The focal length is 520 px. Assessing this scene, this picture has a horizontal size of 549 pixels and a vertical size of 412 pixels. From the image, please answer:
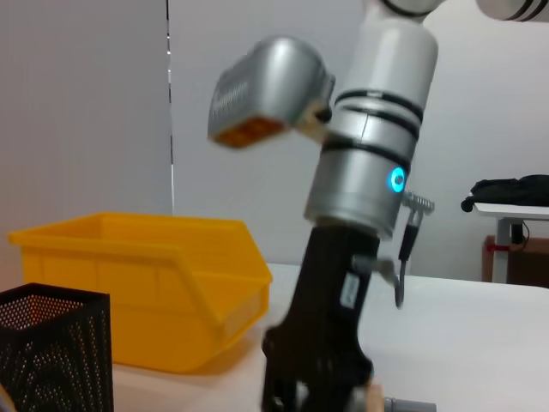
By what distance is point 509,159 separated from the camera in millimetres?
2232

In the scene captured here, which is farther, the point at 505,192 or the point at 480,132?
the point at 480,132

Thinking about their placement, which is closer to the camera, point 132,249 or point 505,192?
point 132,249

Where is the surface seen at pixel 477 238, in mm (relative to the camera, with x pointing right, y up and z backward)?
(919, -131, -2322)

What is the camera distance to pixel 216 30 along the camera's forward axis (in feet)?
2.668

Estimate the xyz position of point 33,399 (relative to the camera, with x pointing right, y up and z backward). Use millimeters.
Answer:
(-129, -105, -289)

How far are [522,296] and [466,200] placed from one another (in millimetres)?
1344

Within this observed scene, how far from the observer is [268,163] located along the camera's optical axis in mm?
827

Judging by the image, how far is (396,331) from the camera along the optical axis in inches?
22.21

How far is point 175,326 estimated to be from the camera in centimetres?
44.3

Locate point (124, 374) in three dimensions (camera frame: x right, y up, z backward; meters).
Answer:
(-0.126, -0.145, -0.460)

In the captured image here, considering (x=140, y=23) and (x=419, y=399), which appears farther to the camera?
(x=140, y=23)

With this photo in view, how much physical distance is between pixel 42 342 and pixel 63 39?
1.427 feet

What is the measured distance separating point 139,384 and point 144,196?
399mm

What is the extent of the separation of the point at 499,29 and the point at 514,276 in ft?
3.346

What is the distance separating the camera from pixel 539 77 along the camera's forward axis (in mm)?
2152

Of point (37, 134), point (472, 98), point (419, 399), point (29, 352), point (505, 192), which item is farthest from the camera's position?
point (472, 98)

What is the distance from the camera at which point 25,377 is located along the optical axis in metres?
0.286

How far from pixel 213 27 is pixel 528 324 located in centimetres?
60.0

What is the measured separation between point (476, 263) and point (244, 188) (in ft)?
5.888

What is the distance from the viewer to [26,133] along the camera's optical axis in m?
0.569

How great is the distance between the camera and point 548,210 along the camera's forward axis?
1668 millimetres

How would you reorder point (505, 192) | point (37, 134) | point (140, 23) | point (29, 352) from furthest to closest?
point (505, 192) → point (140, 23) → point (37, 134) → point (29, 352)
